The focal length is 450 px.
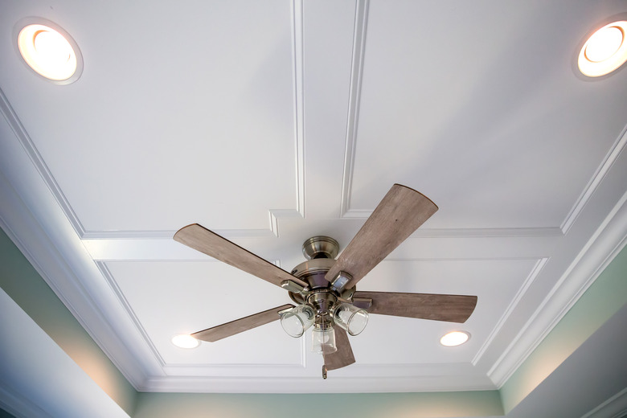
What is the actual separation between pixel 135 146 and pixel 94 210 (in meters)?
0.36

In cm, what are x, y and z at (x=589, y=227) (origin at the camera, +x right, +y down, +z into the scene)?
(103, 7, 168)

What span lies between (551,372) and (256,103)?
1857mm

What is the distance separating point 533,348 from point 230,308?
1.54m

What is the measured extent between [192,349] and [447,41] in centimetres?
196

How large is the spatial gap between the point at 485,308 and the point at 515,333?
13.3 inches

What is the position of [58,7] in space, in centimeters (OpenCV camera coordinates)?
(-63, -50, 112)

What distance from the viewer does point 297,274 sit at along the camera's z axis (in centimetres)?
148

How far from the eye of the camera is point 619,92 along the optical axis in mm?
1303

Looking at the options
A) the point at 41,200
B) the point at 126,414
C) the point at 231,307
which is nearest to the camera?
the point at 41,200

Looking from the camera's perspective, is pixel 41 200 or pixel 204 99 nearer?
pixel 204 99

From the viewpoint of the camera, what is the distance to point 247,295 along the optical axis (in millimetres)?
1977

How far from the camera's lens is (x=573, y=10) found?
44.5 inches

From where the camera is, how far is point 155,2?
112cm

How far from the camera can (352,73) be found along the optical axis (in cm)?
125

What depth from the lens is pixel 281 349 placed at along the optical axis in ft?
7.81

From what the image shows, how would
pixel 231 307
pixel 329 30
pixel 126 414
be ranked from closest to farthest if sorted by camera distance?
pixel 329 30, pixel 231 307, pixel 126 414

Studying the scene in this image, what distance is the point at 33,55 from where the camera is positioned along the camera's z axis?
47.5 inches

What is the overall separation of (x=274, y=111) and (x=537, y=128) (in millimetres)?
811

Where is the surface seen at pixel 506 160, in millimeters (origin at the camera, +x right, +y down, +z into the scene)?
(633, -159, 1475)

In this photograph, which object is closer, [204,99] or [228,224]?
[204,99]

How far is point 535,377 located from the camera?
225 cm

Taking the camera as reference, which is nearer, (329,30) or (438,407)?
(329,30)
